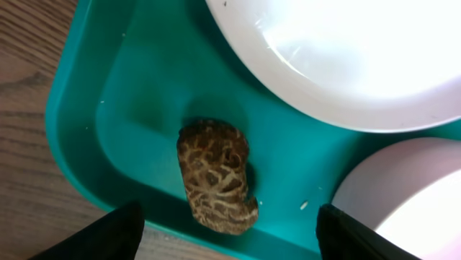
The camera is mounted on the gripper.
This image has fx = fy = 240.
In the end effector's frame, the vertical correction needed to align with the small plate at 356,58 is 5.3 centimetres up.
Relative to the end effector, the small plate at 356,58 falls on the right.
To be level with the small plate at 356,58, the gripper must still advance 4.9 centimetres.
